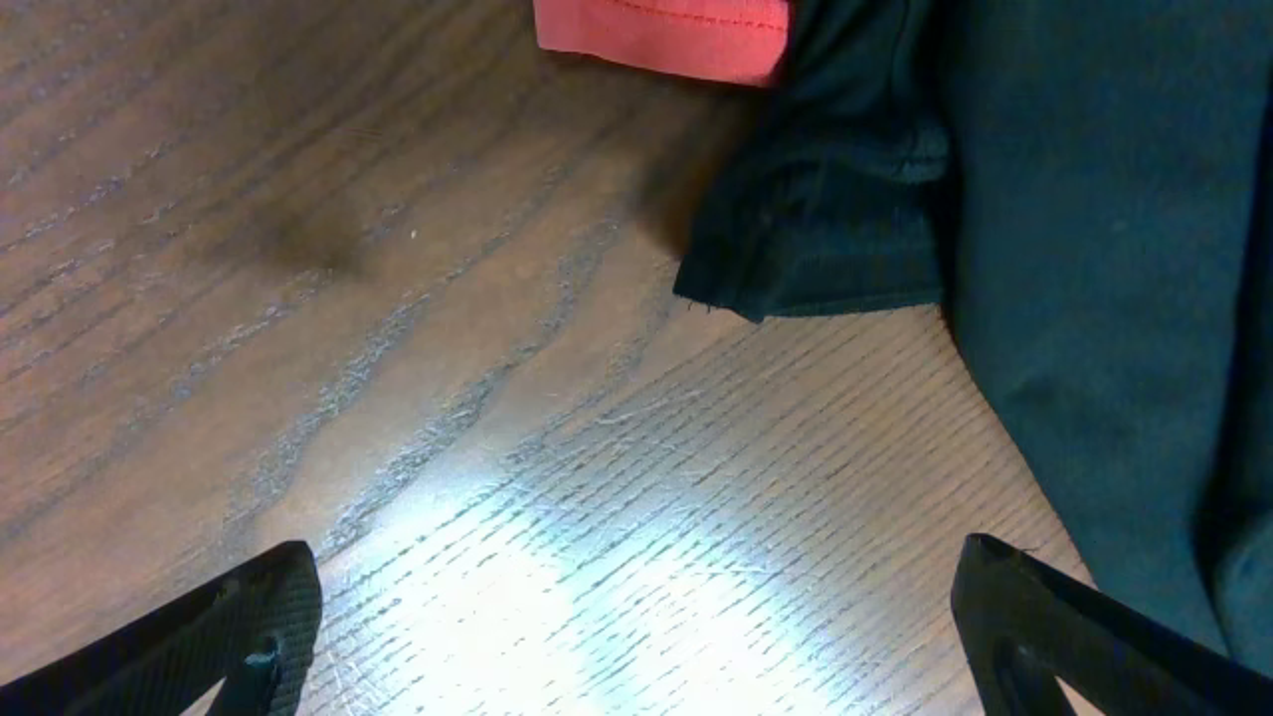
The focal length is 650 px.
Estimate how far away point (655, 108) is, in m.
0.15
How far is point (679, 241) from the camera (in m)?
0.16
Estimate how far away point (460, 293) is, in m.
0.15
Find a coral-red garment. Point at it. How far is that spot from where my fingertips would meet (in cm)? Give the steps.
Where the fingertips would meet: at (629, 592), depth: about 9.5 cm
Coral-red garment: at (697, 38), depth: about 14.0 cm
Ahead = object depth - fingertip depth = 14.0 - 9.5 = 4.5 cm
Right of the fingertips: about 1.5 cm
Down from the fingertips: about -10.4 cm
Distance = sqrt(ahead^2 + right^2 + down^2) = sqrt(4.5^2 + 1.5^2 + (-10.4)^2) = 11.4 cm
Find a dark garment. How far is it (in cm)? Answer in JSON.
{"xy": [1102, 96], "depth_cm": 14.4}
